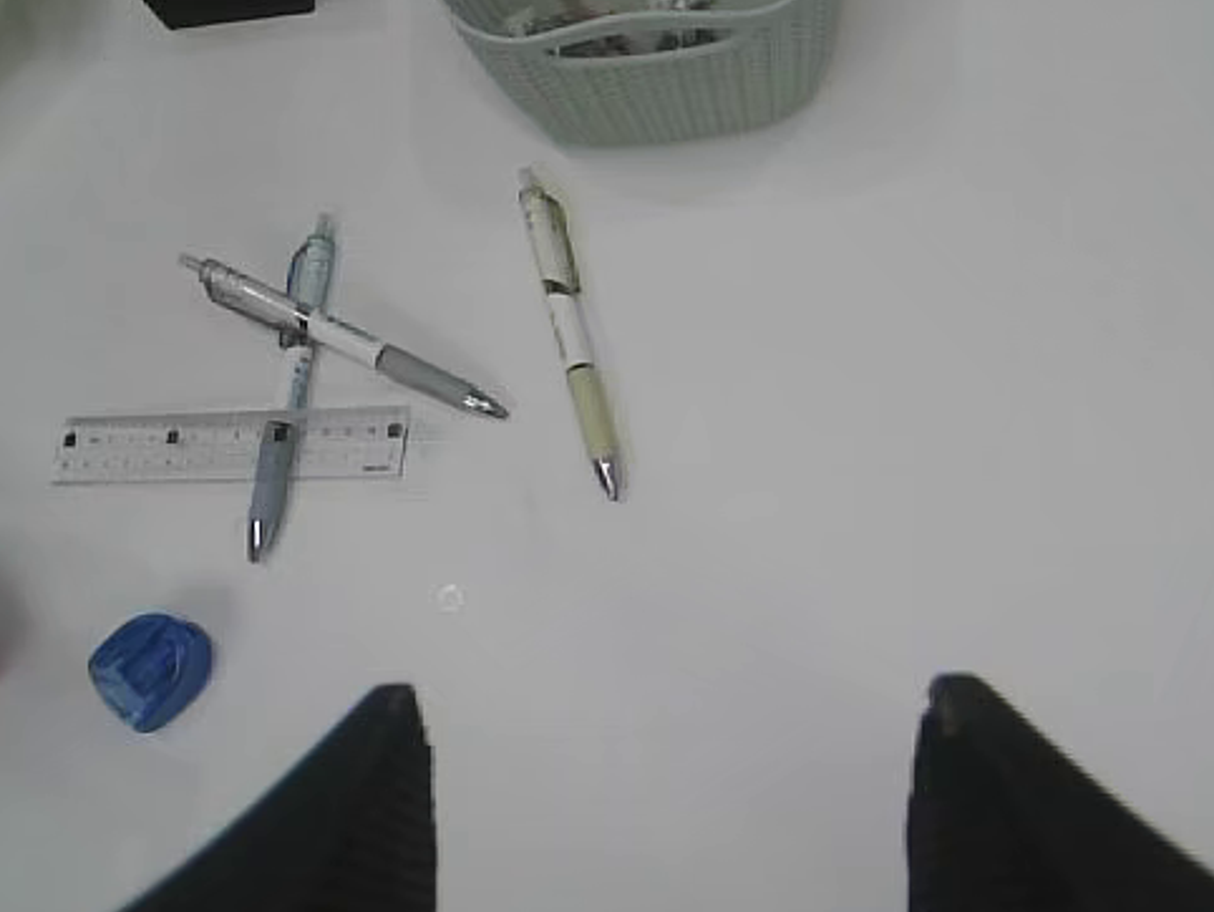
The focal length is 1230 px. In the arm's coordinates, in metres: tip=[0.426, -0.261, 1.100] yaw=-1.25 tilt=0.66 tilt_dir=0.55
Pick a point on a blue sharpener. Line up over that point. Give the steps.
Blue sharpener: pixel (152, 666)
Spot straight below the gripper: (810, 720)
Offset right in the image ≈ -0.245 m
Offset up in the image ≈ 0.023 m
Image right, in the arm's axes = (cos(yaw), sin(yaw)) = (cos(-1.25), sin(-1.25)) = (0.315, -0.949)
Image up, in the arm's axes = (-sin(yaw), cos(yaw)) = (0.949, 0.315)
Move = offset right · image right + offset up · image up = -0.245 · (0.315, -0.949) + 0.023 · (0.949, 0.315) = (-0.055, 0.240) m
Goal = tip + move = (0.426, -0.261) + (-0.055, 0.240) = (0.371, -0.021) m
Length of the move = √((-0.055)² + 0.240²) = 0.246 m
Lined up before the move (within 0.02 m)? 0.246 ≥ 0.02, so no
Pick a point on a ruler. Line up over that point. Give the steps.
Ruler: pixel (348, 442)
Spot straight below the gripper: (810, 720)
Offset right in the image ≈ -0.181 m
Offset up in the image ≈ 0.112 m
Image right, in the arm's axes = (cos(yaw), sin(yaw)) = (cos(-1.25), sin(-1.25)) = (0.315, -0.949)
Image up, in the arm's axes = (-sin(yaw), cos(yaw)) = (0.949, 0.315)
Move = offset right · image right + offset up · image up = -0.181 · (0.315, -0.949) + 0.112 · (0.949, 0.315) = (0.049, 0.207) m
Goal = tip + move = (0.426, -0.261) + (0.049, 0.207) = (0.475, -0.054) m
Length of the move = √(0.049² + 0.207²) = 0.213 m
Lined up before the move (within 0.02 m)? 0.213 ≥ 0.02, so no
